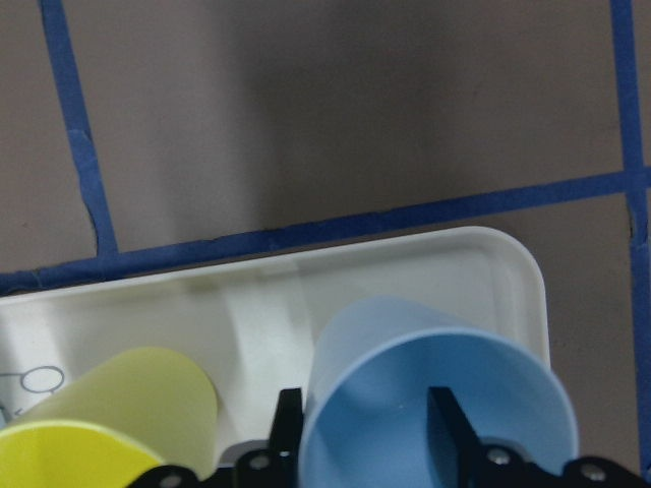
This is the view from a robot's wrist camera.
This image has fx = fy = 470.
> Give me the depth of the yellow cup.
13.6 cm
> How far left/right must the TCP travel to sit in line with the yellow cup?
7.4 cm to the left
